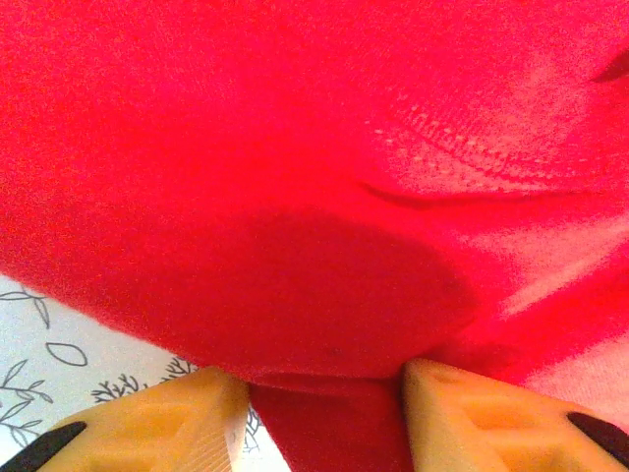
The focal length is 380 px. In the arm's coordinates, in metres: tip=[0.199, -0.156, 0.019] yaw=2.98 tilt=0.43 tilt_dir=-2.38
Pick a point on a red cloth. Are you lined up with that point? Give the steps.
Red cloth: at (307, 196)
Going straight down, the gripper lands at: (325, 376)
Offset right in the image ≈ -0.005 m
Offset up in the image ≈ 0.044 m
Image right, in the arm's axes = (cos(yaw), sin(yaw)) = (cos(2.98), sin(2.98)) = (-0.987, 0.161)
Image up, in the arm's axes = (-sin(yaw), cos(yaw)) = (-0.161, -0.987)
Move = offset right * image right + offset up * image up = -0.005 * (-0.987, 0.161) + 0.044 * (-0.161, -0.987) = (-0.002, -0.044) m
Goal = tip + move = (0.199, -0.156) + (-0.002, -0.044) = (0.197, -0.200) m
Distance to move = sqrt((-0.002)^2 + (-0.044)^2) = 0.044 m
Lined up (within 0.02 m)? 0.044 >= 0.02, so no
